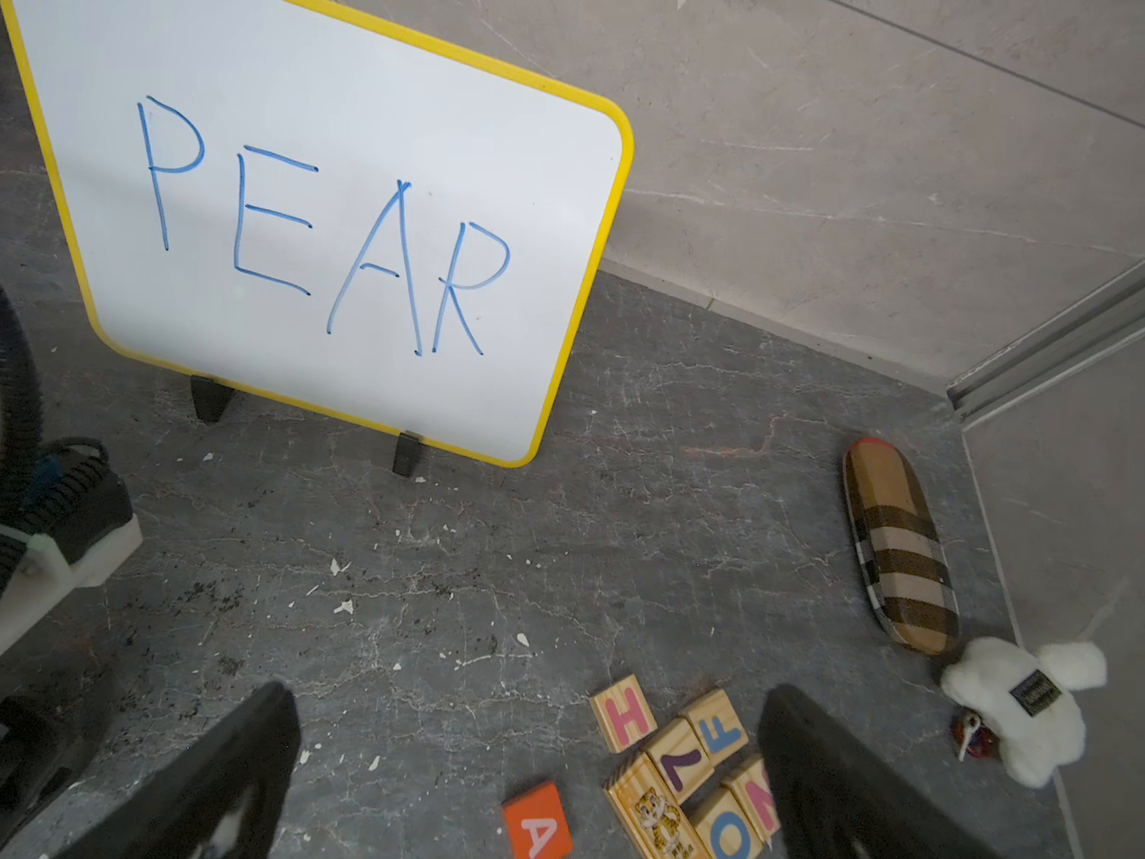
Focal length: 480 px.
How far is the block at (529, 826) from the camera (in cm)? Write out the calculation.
True size ≈ 3.1 cm
Edges: (508, 832), (565, 817)
Size in pixels = √((565 - 508)² + (832 - 817)²) = 59 px
Distance from the camera = focal length · true size / size in pixels = 480 · 3.1 / 59 = 25.2 cm
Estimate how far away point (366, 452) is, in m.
0.343
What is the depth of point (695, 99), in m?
0.388
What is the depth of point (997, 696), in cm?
32.6
